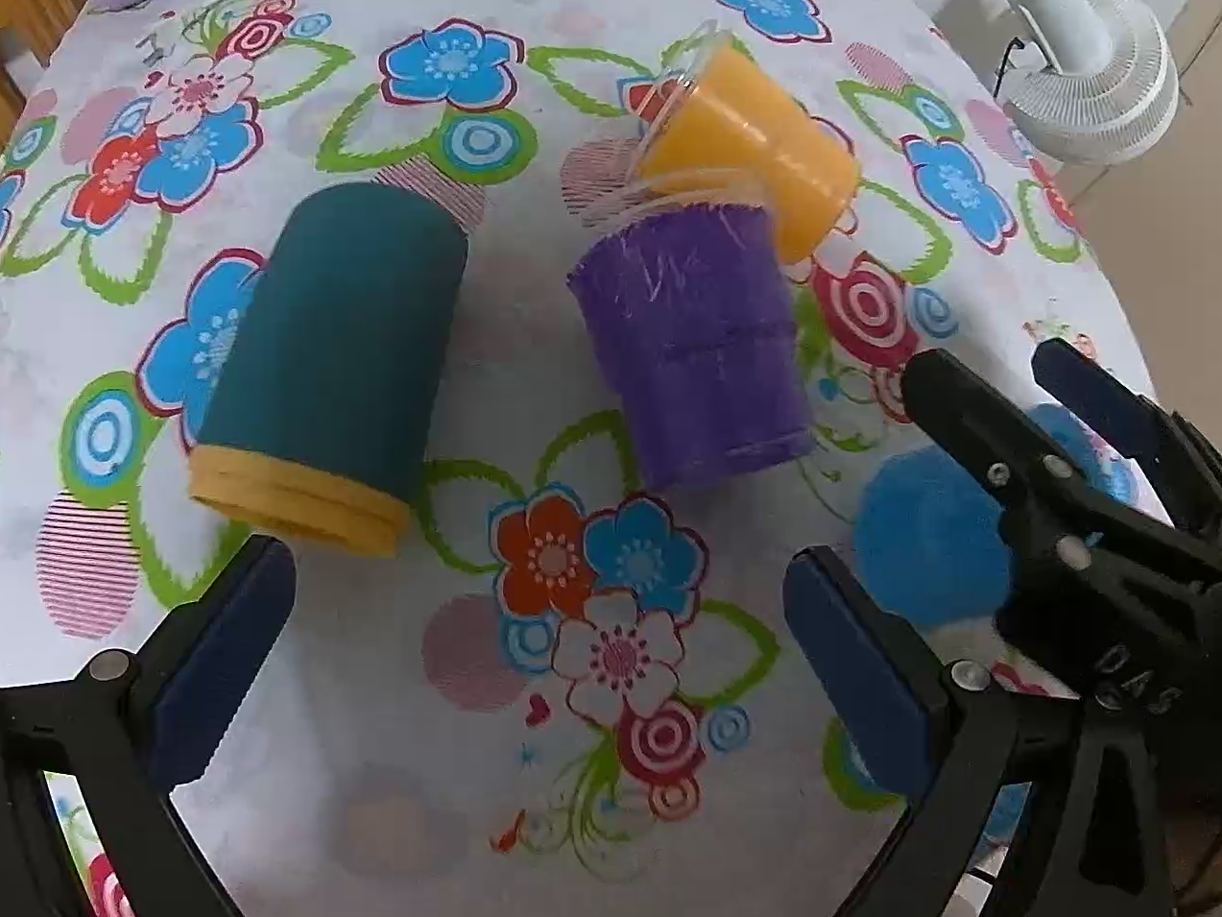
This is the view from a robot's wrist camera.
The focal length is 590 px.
### Let's figure out how wide the purple cup seen at (694, 337) is. I need it in inches.
About 2.3 inches

### How far into the scene is the orange cup seen at (761, 155), counting from the camera? I need it in inches.
About 7.3 inches

